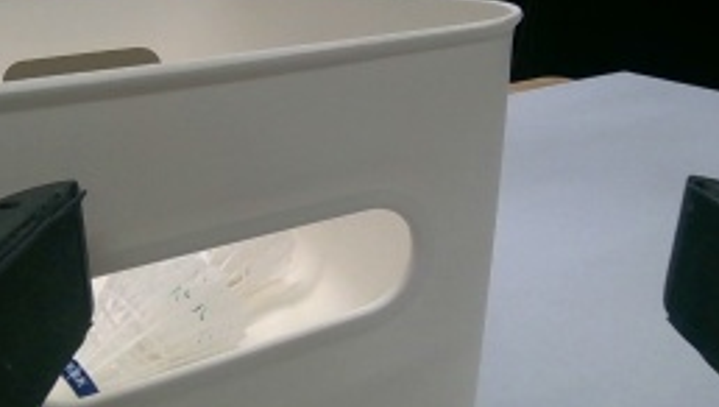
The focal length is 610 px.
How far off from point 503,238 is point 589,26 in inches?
49.54

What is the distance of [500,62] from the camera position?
14.6 centimetres

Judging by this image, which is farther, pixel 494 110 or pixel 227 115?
pixel 494 110

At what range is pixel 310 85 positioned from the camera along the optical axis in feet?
0.382

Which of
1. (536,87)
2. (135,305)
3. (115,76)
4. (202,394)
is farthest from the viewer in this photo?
(536,87)

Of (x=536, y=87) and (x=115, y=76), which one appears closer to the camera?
(x=115, y=76)

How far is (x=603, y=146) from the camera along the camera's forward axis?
0.494 metres

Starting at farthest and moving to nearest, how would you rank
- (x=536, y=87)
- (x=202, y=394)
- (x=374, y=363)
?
(x=536, y=87), (x=374, y=363), (x=202, y=394)

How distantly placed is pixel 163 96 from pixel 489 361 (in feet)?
0.654

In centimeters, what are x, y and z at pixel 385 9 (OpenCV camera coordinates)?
(0.9, -6.8, 21.0)

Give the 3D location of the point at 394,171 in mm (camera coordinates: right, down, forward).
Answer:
(8, -7, 137)

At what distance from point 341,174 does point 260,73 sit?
29 mm

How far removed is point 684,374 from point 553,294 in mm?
67

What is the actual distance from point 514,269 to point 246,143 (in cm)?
24.0

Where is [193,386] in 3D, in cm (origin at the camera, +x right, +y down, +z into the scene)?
(-3.6, 3.9, 12.9)

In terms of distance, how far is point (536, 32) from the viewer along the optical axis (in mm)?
1574

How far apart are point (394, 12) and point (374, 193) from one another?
0.095 m

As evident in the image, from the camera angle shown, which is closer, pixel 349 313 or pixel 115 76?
pixel 115 76

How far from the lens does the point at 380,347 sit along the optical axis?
0.156m

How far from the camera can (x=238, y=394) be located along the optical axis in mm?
136

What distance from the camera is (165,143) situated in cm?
10.6

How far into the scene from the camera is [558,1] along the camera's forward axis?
1.495m

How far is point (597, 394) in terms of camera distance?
9.51 inches
